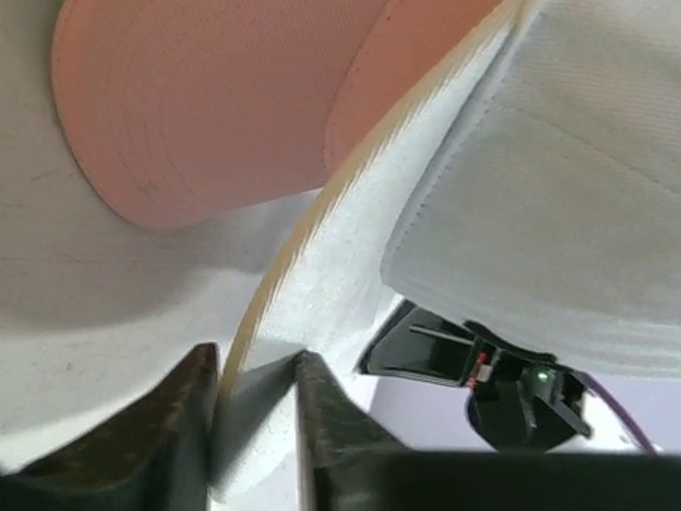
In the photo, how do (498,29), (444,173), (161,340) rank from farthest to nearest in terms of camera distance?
(161,340)
(444,173)
(498,29)

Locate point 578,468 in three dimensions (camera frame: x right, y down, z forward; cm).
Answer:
(1.4, 1.2, 3.5)

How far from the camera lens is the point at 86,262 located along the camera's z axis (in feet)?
0.638

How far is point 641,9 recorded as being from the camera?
0.110m

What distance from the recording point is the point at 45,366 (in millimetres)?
188

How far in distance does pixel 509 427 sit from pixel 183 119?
1.049ft

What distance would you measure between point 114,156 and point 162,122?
0.94 inches

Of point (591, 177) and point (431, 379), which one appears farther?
point (431, 379)

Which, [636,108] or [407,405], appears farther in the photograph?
[407,405]

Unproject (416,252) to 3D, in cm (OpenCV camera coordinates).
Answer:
(2.0, -0.1, 16.1)

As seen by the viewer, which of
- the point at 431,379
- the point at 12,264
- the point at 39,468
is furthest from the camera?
the point at 431,379

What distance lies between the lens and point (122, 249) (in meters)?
0.212

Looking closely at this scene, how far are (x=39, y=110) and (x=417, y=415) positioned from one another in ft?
2.625

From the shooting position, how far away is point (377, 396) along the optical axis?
0.892 metres

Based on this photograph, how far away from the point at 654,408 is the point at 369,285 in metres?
0.776

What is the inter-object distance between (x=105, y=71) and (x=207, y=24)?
0.113 ft

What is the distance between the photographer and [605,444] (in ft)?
1.316

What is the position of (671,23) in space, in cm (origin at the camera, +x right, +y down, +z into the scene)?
(5.7, -4.0, 11.1)

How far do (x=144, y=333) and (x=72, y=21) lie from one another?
12.8cm

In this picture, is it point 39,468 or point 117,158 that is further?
point 117,158

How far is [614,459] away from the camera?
3.6 cm

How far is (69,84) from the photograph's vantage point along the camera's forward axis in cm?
16.1

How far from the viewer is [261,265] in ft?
1.087
